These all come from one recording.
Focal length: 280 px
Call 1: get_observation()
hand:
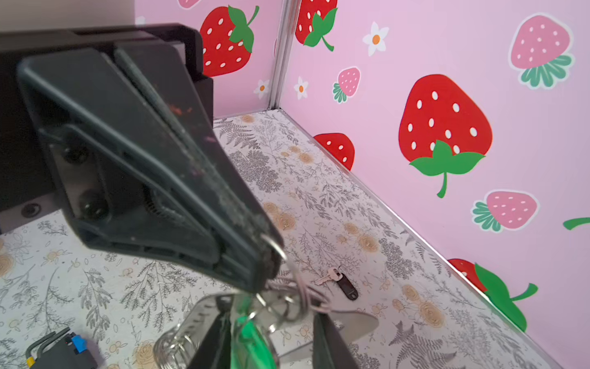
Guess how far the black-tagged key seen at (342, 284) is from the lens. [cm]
48.7 centimetres

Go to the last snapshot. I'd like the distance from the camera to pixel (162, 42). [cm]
9.1 centimetres

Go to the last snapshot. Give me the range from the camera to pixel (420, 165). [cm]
60.7 centimetres

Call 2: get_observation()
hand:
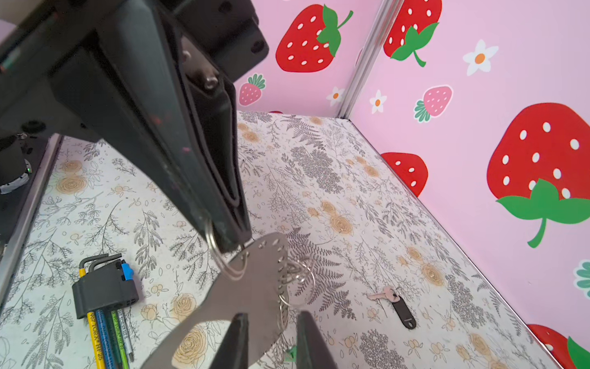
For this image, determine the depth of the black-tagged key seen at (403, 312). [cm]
43.1 centimetres

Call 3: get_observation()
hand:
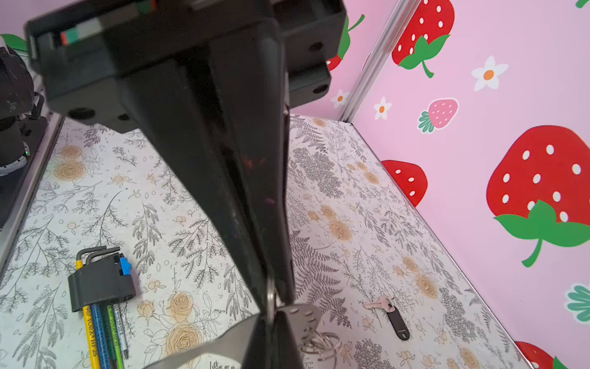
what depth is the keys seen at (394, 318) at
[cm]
43.8 centimetres

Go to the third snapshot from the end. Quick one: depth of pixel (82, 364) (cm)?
30.5 centimetres

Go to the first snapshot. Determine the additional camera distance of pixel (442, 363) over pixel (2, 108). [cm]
37.4 centimetres

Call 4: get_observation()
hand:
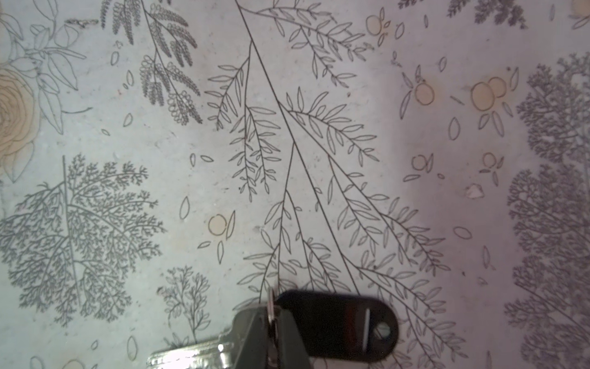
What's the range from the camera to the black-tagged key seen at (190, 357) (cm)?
10.2 centimetres

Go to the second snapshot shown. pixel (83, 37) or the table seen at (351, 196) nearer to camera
Pixel (83, 37)

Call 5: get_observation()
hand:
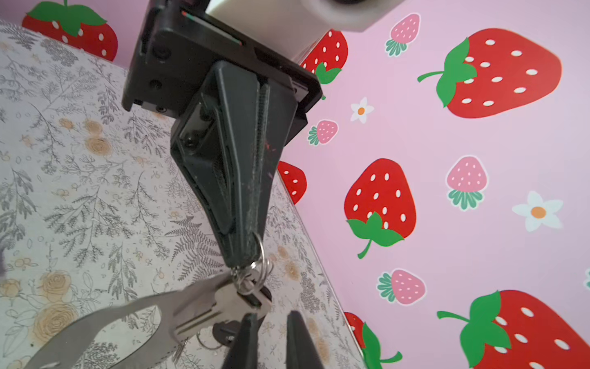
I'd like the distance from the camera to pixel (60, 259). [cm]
31.2 centimetres

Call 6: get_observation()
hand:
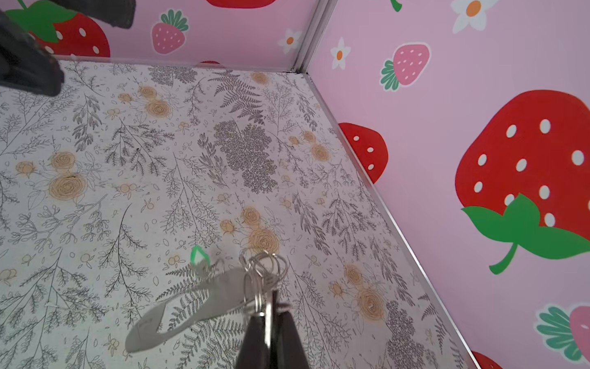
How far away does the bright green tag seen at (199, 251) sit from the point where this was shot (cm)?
35.2 centimetres

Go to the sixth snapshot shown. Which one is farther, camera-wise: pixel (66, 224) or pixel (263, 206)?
Pixel (263, 206)

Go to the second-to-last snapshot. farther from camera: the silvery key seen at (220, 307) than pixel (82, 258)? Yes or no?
No

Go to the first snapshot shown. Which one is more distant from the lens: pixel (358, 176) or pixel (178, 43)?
Pixel (358, 176)

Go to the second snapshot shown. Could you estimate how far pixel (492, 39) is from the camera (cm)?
55.5 centimetres

